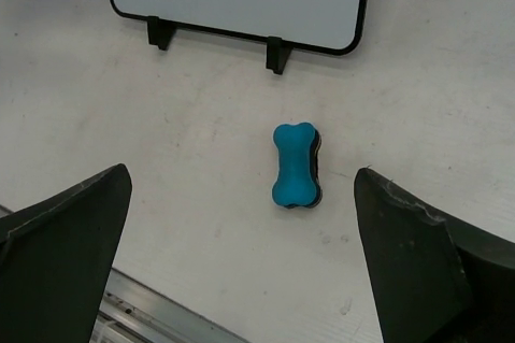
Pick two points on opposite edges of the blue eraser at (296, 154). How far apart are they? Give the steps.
Real size: about 6.9 cm
Endpoints: (296, 125), (296, 205)
Size in pixels = 205 - 125 = 80 px
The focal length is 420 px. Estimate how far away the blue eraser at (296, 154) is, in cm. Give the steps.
Depth = focal length * real size / size in pixels = 420 * 6.9 / 80 = 36.2 cm
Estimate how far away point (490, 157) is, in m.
0.323
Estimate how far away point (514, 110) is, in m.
0.328
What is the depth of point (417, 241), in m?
0.093
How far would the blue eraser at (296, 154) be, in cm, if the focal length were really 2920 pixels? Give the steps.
Depth = focal length * real size / size in pixels = 2920 * 6.9 / 80 = 251.8 cm
